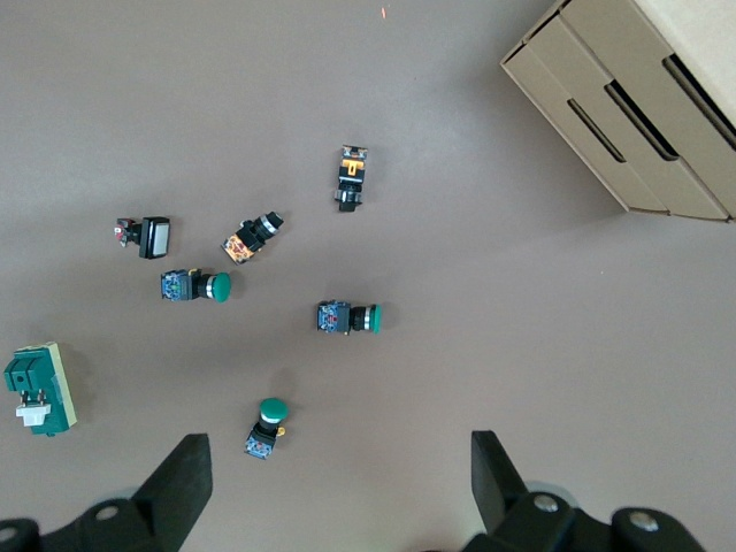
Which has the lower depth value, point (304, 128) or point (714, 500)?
Point (304, 128) is closest.

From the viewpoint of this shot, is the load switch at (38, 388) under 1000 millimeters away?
Yes

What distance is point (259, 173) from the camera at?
Maybe 550 millimeters.

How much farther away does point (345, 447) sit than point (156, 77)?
103 millimeters farther.

